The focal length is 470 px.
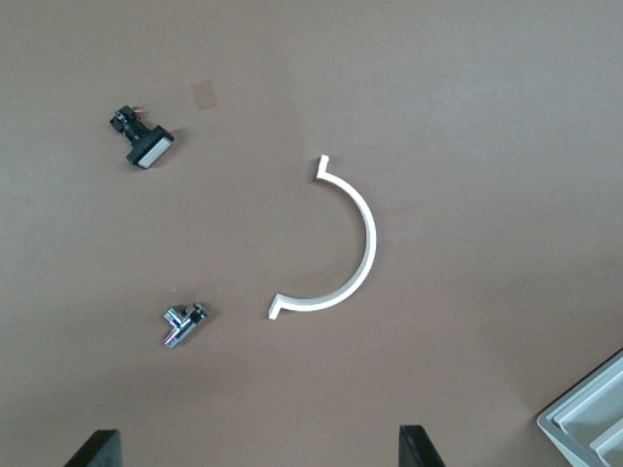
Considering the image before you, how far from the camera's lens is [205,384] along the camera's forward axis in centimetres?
55.5

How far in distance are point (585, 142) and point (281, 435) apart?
19.75 inches

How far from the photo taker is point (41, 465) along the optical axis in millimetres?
549

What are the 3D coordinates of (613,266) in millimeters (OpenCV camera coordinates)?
(364, 41, 578)

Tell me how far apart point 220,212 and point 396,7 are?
0.978 feet

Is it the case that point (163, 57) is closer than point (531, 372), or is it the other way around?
point (163, 57)

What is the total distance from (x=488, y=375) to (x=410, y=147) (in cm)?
29.4

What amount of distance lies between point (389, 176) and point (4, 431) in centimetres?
55.6

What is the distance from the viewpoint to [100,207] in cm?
53.0

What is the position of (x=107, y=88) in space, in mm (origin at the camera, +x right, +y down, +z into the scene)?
(-226, -161, 520)

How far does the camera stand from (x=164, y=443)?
558mm

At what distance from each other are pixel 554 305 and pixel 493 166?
0.614 feet

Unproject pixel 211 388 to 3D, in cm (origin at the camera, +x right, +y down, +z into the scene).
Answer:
(-12.2, 18.8, 55.6)

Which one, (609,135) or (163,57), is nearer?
(163,57)

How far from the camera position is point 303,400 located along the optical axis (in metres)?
0.566

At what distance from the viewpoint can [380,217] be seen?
0.553 metres

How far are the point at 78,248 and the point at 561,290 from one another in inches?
22.64

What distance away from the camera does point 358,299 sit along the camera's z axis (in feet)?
1.836

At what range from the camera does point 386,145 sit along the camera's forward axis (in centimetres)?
54.7

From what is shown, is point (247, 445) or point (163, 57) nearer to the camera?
point (163, 57)

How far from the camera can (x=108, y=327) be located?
1.777 ft
